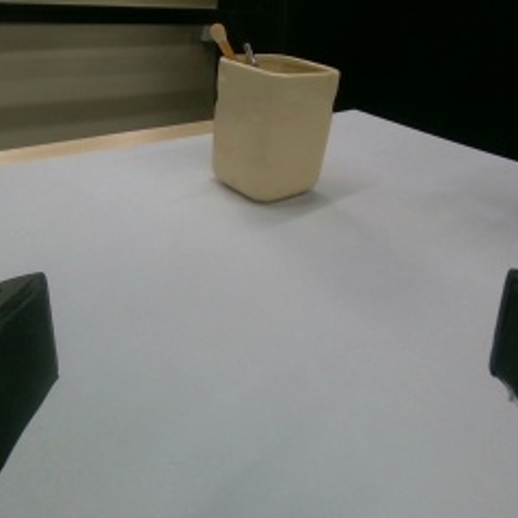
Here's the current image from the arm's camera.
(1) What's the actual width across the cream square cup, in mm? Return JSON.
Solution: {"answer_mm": 101}
